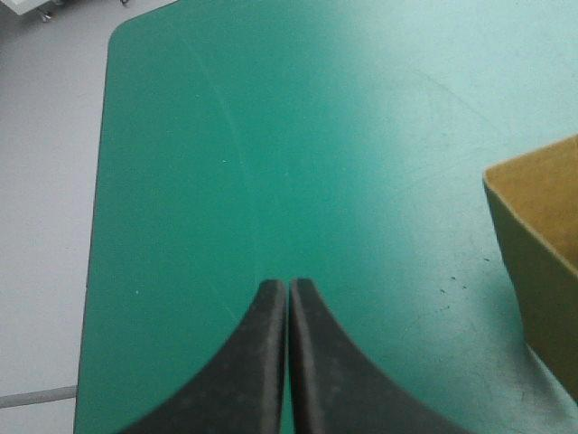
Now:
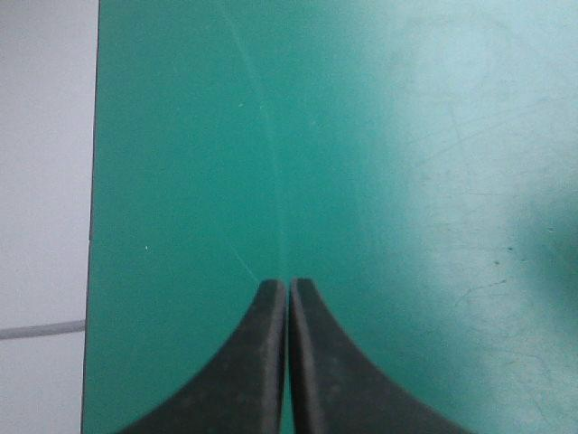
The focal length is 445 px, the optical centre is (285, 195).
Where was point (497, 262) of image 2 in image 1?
[442, 290]
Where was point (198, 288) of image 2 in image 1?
[183, 323]
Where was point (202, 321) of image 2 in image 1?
[186, 353]
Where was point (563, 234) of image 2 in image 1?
[497, 264]
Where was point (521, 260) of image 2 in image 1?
[462, 288]
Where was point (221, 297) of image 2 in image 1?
[203, 330]
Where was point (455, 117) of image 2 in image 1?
[405, 165]
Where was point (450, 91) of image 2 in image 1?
[400, 144]
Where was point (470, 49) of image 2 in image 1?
[416, 108]
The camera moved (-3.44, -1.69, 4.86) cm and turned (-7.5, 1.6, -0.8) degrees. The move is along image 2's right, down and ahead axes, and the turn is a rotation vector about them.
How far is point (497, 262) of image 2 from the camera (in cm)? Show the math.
In image 1: (442, 290)
Lens distortion: small
Corrected for the turn = (442, 290) rotated by (7.5, -1.6, 0.8) degrees = (424, 232)
Disparity in x = 424 - 497 = -73 px
Pixels from centre = 424 - 285 = 139 px
Depth = (focal length × move right - pixels from centre × move ahead) / disparity = (445 × (-3.44) - 139 × 4.86) / (-73) = (-1530.8 - 675.54) / (-73) = -2206.34 / (-73) = 30.2 cm
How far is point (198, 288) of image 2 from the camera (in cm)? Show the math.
In image 1: (183, 323)
Lens distortion: small
Corrected for the turn = (183, 323) rotated by (7.5, -1.6, 0.8) degrees = (172, 261)
Disparity in y = 261 - 288 = -27 px
Pixels from centre = 261 - 195 = 66 px
Depth = (focal length × move down - pixels from centre × move ahead) / disparity = (445 × (-1.69) - 66 × 4.86) / (-27) = (-752.05 - 320.76) / (-27) = -1072.81 / (-27) = 39.7 cm
